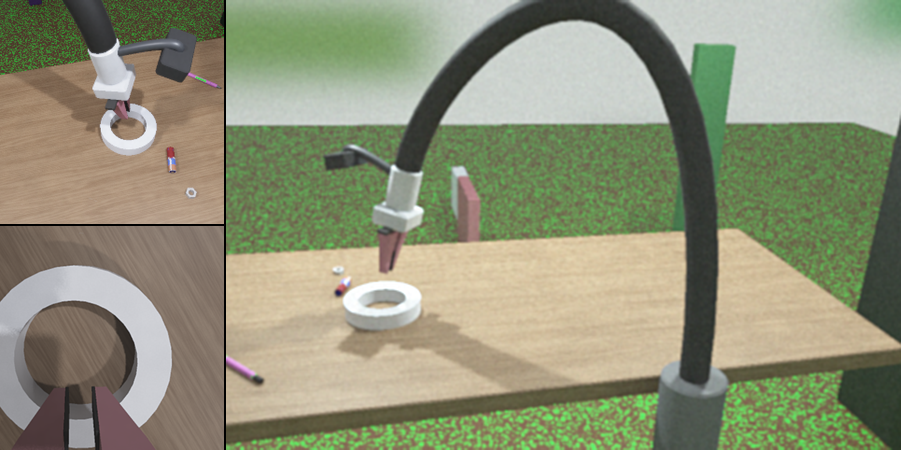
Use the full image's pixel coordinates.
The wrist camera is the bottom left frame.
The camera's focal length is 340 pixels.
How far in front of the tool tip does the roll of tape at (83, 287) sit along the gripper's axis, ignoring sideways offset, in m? 0.052 m.
